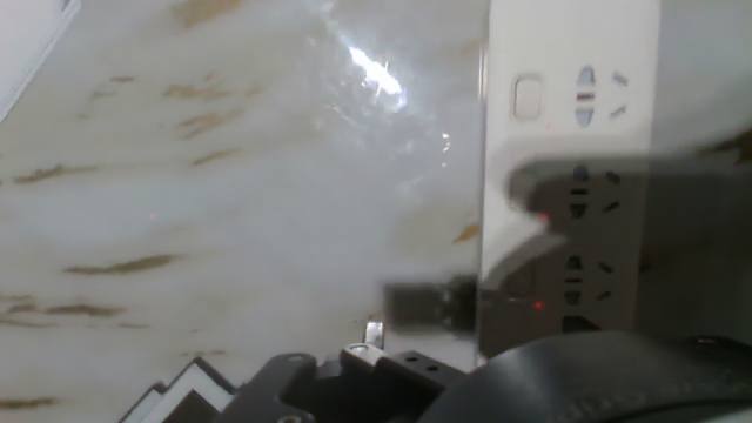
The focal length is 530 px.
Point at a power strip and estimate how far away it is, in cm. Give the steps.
Position in the image: (570, 62)
Edge pixels: (485, 174), (644, 177)
Size in pixels = √((644 − 485)² + (177 − 174)²) = 159 px
Actual size ≈ 7.2 cm
Distance = focal length × actual size ÷ size in pixels = 530 × 7.2 ÷ 159 = 24.0 cm
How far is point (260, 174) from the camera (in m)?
0.29
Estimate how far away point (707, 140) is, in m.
0.27
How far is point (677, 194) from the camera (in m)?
0.27
